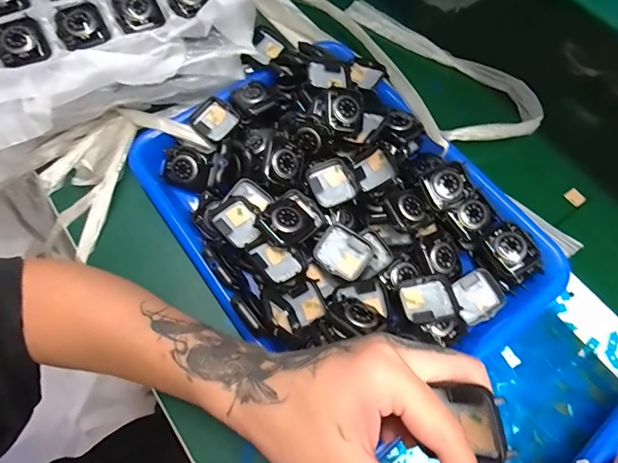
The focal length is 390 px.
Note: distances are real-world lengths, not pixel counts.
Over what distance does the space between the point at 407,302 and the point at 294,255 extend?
0.319 ft

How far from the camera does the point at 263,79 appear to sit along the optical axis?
391 millimetres

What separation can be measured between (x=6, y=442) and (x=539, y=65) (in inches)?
44.48

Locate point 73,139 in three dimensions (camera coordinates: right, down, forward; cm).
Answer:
(-23.1, -9.0, 38.1)

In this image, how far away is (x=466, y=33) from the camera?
3.124 feet

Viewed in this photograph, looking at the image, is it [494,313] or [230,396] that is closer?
[230,396]

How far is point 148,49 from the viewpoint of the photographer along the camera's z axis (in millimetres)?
335

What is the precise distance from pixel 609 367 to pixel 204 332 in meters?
0.32

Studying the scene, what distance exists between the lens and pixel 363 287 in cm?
31.3

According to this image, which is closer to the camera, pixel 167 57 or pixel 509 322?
pixel 509 322

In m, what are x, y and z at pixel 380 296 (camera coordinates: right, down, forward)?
(0.057, 0.052, 0.311)

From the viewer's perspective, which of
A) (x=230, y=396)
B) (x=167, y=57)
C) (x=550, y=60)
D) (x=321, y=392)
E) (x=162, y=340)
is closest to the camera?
(x=321, y=392)

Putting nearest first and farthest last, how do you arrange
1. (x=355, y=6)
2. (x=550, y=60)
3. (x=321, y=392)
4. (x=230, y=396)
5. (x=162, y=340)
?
(x=321, y=392), (x=230, y=396), (x=162, y=340), (x=355, y=6), (x=550, y=60)

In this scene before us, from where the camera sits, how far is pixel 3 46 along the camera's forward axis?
12.47 inches

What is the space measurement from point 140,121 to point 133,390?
0.66 metres

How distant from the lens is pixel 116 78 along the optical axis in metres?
0.34

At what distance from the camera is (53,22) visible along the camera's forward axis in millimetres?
329

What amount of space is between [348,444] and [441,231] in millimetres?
207

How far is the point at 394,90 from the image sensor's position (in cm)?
38.2

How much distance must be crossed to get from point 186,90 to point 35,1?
136 mm

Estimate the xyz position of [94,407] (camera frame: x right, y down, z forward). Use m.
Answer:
(-0.436, 0.358, 0.792)

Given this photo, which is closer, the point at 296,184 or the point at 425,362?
the point at 425,362

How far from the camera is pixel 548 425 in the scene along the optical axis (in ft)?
0.98
